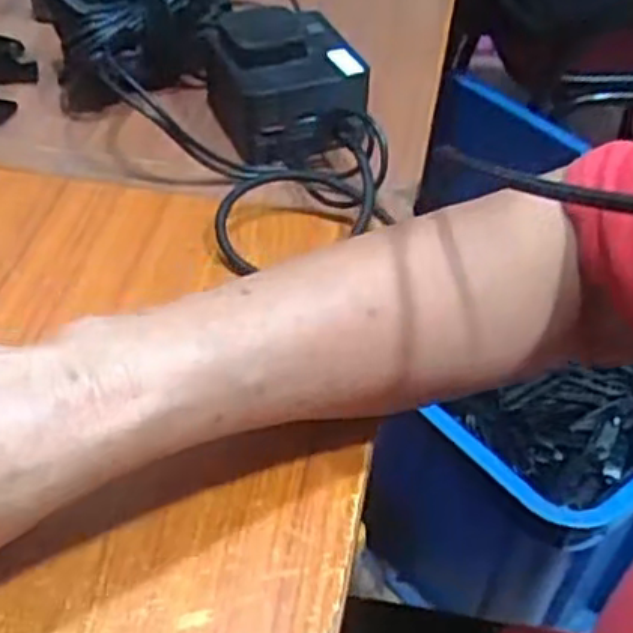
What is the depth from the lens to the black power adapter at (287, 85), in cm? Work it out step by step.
Edge pixels: (205, 83), (370, 83)
True size across the view ≈ 9.0 cm
Apparent size = 370 - 205 = 165 px
Focal length ≈ 900 px
Distance = focal length · true size / apparent size = 900 · 9.0 / 165 = 49.1 cm
